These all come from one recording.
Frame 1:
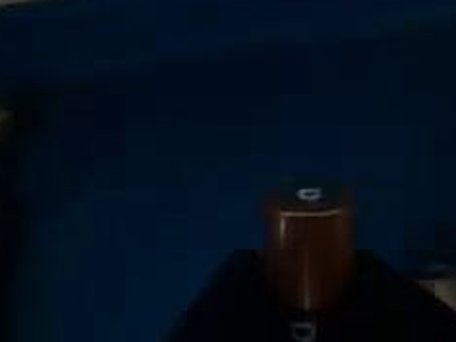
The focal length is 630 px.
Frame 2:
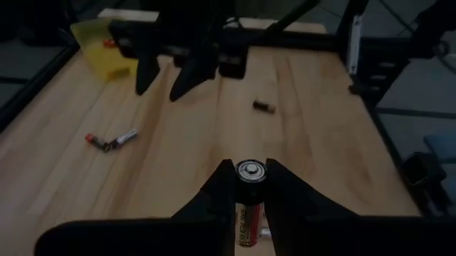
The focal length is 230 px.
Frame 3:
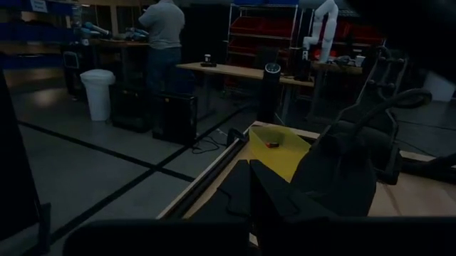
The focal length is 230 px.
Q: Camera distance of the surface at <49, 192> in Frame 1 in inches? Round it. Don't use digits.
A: Six inches.
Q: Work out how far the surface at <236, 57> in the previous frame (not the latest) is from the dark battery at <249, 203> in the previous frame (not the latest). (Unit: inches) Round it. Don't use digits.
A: Nine inches.
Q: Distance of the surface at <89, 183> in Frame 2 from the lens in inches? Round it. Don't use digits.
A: Fourteen inches.
